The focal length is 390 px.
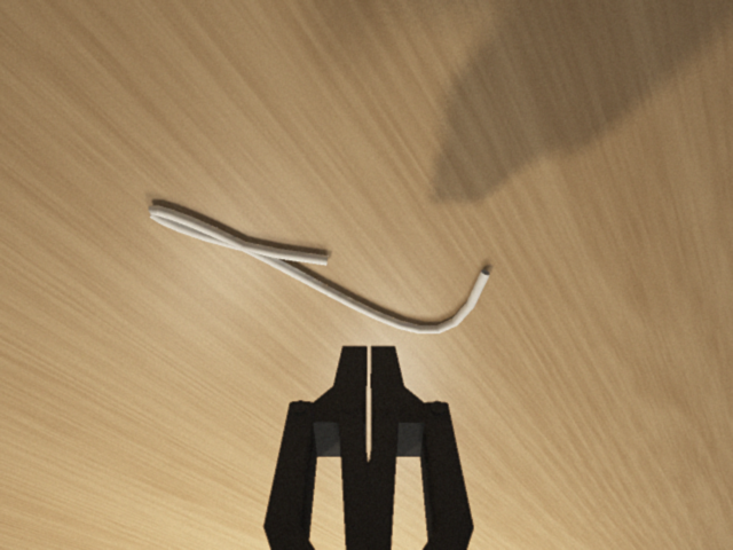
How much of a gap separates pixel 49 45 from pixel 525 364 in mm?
267

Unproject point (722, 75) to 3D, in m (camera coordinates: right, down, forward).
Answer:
(0.128, -0.072, 0.140)

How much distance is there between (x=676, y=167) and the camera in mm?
161

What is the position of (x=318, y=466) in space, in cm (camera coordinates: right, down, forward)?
(-3.8, 15.5, 31.5)

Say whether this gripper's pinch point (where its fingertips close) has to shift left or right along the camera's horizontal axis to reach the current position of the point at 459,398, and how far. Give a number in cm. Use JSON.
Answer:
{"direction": "right", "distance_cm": 6.1}

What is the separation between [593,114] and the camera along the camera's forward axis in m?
0.149

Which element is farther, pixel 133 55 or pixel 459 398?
pixel 459 398

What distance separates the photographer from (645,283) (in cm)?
19.8

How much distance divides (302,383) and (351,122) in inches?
6.52

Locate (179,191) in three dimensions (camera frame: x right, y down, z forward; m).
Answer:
(-0.082, -0.036, 0.171)

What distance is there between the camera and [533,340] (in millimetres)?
224

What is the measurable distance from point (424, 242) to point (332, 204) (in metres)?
0.047

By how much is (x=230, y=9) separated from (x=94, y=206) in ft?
0.349

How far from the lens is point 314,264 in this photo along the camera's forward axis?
193 mm

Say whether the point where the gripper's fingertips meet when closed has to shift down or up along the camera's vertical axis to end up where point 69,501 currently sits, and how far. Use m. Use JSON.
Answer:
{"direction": "down", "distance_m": 0.175}

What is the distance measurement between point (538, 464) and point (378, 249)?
24.0cm

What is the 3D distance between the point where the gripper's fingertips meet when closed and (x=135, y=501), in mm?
346

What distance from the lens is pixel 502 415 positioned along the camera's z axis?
269 mm

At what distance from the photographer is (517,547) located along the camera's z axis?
0.413 meters

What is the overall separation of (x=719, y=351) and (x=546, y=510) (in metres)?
0.219

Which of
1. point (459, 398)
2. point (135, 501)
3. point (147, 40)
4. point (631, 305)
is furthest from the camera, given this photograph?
point (135, 501)

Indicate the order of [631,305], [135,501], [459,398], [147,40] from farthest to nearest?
[135,501]
[459,398]
[631,305]
[147,40]

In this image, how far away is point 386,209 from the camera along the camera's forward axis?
0.174 metres

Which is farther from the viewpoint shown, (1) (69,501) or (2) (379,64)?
(1) (69,501)

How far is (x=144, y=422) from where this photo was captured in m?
0.280

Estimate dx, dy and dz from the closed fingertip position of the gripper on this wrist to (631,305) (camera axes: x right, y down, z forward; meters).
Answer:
(0.139, -0.017, 0.060)
